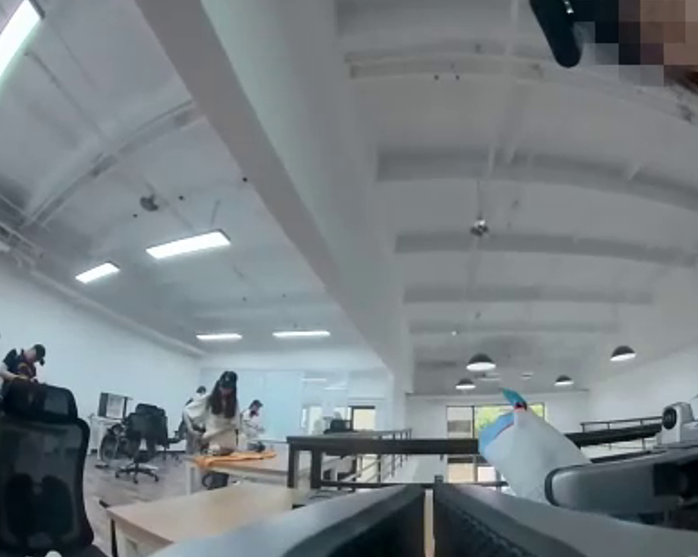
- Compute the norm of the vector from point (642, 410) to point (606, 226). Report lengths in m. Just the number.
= 4.38
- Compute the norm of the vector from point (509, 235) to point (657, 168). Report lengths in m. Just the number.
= 2.21
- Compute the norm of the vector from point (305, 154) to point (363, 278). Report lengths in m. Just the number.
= 1.44
